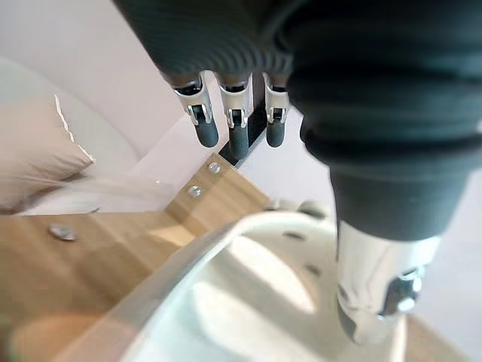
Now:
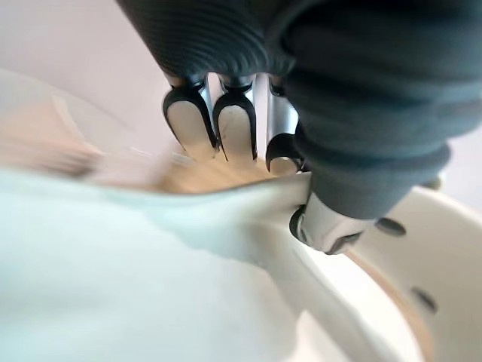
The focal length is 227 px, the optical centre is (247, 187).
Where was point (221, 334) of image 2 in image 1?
out of view
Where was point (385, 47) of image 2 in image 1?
on the gripper
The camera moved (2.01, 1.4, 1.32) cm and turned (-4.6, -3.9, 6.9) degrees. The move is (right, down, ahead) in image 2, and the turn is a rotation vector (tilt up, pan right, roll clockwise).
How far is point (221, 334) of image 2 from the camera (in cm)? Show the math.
Match in image 1: out of view, so can't triangulate
Depth ≈ 10.5 cm
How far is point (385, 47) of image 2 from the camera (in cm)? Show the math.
Match in image 1: it moves with the camera, so can't triangulate
Depth ≈ 3.4 cm
